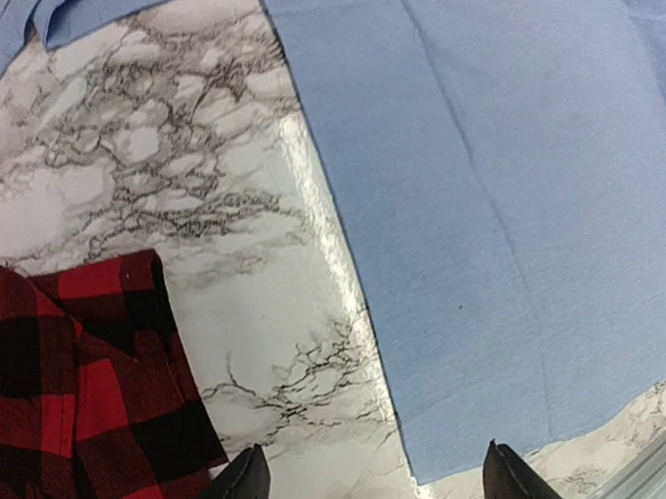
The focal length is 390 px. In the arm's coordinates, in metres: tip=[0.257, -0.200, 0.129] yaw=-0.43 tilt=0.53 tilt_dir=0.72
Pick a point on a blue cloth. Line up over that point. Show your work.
Blue cloth: at (523, 143)
Going straight down, the gripper lands at: (327, 373)
Gap right in the image ≈ 0.133 m
Gap up in the image ≈ 0.144 m
Image right, in the arm's axes = (cos(yaw), sin(yaw)) = (cos(-0.43), sin(-0.43)) = (0.909, -0.417)
Image up, in the arm's axes = (-sin(yaw), cos(yaw)) = (0.417, 0.909)
Move = gap right · image right + gap up · image up = 0.133 · (0.909, -0.417) + 0.144 · (0.417, 0.909) = (0.181, 0.075) m
Target = tip + move = (0.257, -0.200) + (0.181, 0.075) = (0.438, -0.125) m
Distance to move = √(0.181² + 0.075²) = 0.196 m
Lined up to begin with (within 0.02 m)? 0.196 ≥ 0.02, so no
